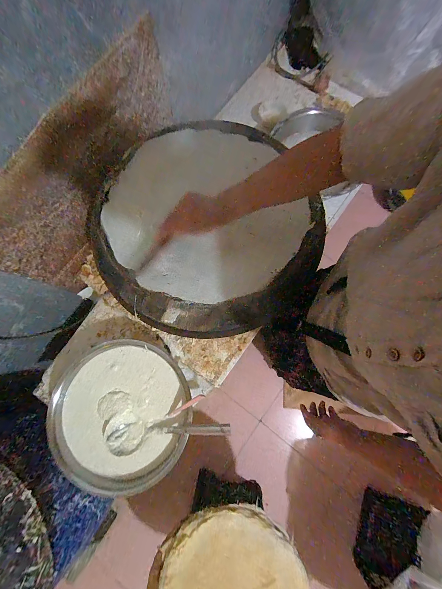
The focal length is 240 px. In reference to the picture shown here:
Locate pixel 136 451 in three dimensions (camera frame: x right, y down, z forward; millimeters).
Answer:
(-233, 434, 651)

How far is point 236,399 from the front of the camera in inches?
51.36

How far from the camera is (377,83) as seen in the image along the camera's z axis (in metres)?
0.860

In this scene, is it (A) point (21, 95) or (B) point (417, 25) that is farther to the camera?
(B) point (417, 25)

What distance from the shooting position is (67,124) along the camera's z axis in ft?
1.717

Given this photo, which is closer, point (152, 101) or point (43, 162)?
point (43, 162)

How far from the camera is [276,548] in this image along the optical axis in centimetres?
74.6

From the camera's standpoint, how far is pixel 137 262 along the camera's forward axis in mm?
534

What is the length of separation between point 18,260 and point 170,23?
76.5 cm

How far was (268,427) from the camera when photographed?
125.2 centimetres

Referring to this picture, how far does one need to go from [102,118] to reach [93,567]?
64.81 inches

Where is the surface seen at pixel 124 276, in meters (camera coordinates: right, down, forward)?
(-0.219, -0.042, 0.534)

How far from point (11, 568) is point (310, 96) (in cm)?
164.0

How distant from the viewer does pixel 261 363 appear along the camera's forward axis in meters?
1.361

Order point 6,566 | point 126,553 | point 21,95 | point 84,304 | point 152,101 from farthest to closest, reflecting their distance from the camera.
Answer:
point 126,553
point 84,304
point 152,101
point 6,566
point 21,95

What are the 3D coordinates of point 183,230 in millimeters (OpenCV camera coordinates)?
(-81, -139, 512)

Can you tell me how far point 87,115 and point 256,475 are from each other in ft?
5.217

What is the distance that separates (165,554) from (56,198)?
1.117m

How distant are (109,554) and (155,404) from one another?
3.240ft

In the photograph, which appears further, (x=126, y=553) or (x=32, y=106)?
(x=126, y=553)

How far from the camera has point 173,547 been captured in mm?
767

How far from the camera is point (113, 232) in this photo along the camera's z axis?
0.546m

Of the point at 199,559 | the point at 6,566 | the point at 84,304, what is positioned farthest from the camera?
the point at 84,304
